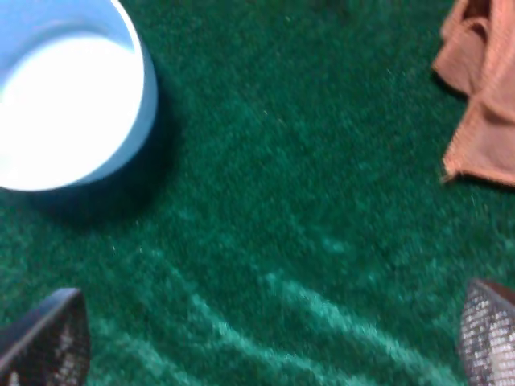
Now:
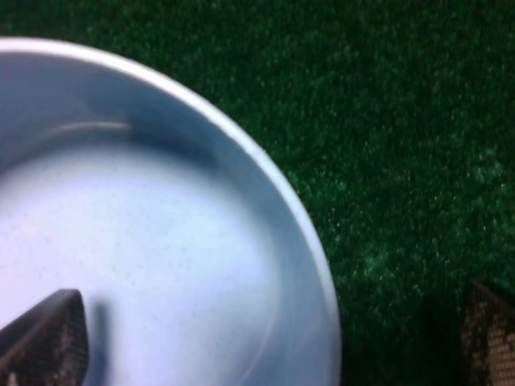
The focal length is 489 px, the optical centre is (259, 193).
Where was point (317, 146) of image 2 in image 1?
[159, 18]
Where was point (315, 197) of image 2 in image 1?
[165, 42]
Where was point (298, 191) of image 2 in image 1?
[156, 41]
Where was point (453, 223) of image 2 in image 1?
[234, 39]
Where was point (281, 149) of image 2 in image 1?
[143, 23]
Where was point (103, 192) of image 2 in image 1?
[63, 61]
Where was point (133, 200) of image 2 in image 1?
[78, 61]
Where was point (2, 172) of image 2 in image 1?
[17, 61]
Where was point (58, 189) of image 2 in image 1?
[43, 64]
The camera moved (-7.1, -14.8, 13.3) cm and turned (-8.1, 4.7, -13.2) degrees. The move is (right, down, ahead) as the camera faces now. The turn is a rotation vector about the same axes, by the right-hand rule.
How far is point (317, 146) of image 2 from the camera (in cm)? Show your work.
Same point in image 1: (159, 18)
Lens distortion: small
Corrected for the turn = (159, 18) rotated by (8.1, -4.7, 13.2) degrees = (163, -93)
Shift in y = -93 - 146 = -239 px
Pixels from centre = -93 - 193 = -286 px
Depth = (focal length · move down - pixels from centre · move ahead) / shift = (489 · (-14.8) - (-286) · 13.3) / (-239) = (-7237.2 - (-3803.8)) / (-239) = -3433.4 / (-239) = 14.4 cm
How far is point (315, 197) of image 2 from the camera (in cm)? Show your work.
Same point in image 1: (165, 42)
Lens distortion: small
Corrected for the turn = (165, 42) rotated by (8.1, -4.7, 13.2) degrees = (165, -65)
Shift in y = -65 - 197 = -262 px
Pixels from centre = -65 - 193 = -258 px
Depth = (focal length · move down - pixels from centre · move ahead) / shift = (489 · (-14.8) - (-258) · 13.3) / (-262) = (-7237.2 - (-3431.4)) / (-262) = -3805.8 / (-262) = 14.5 cm
